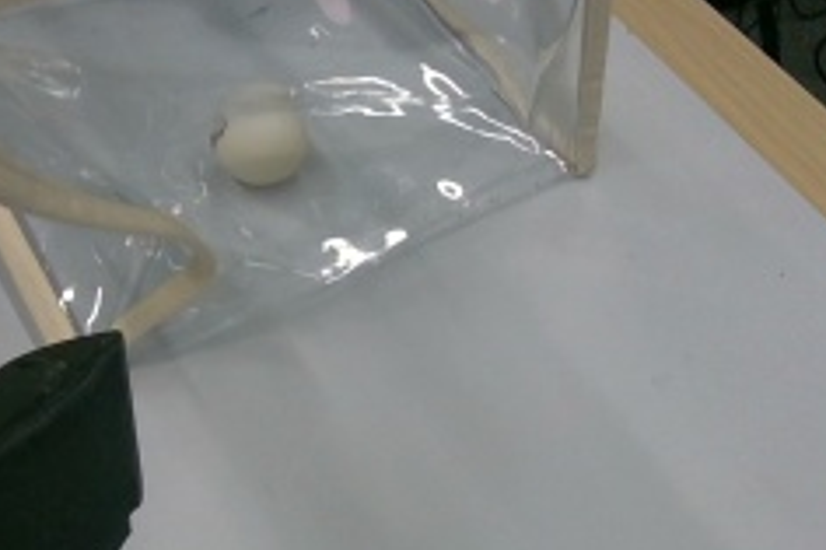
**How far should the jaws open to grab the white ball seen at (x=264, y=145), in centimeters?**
4.0 centimeters

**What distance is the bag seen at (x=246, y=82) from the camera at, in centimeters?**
36.5 centimeters

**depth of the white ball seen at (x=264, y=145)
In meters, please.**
0.332 meters

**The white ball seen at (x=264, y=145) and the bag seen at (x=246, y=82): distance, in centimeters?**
5.2 centimeters

